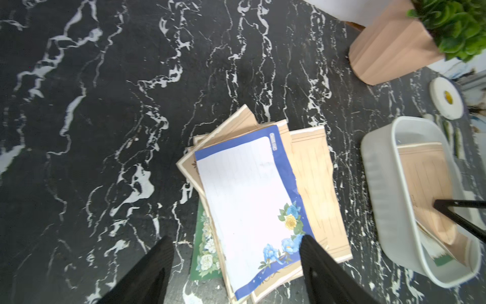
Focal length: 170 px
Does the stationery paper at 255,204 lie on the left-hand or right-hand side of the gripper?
right
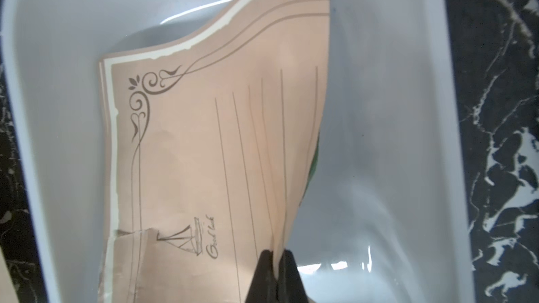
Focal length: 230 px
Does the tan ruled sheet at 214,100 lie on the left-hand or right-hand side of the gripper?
left
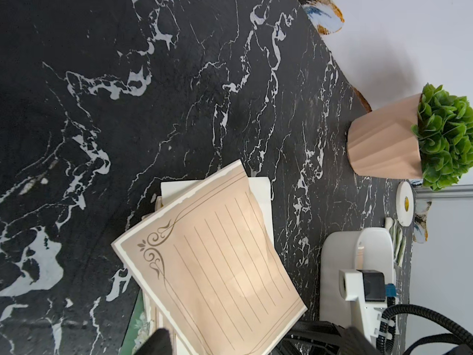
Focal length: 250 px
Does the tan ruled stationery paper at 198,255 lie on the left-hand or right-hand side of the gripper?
left
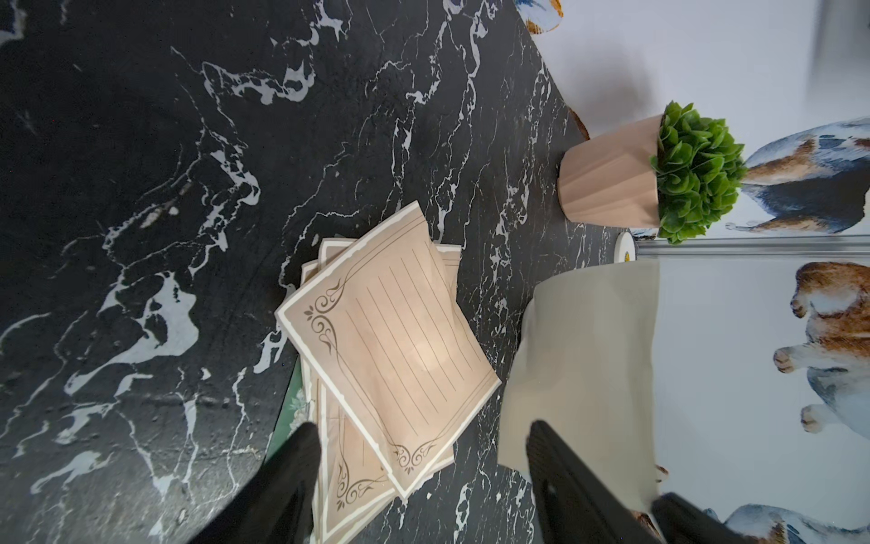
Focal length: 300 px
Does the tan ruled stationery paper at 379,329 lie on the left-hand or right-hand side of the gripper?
left
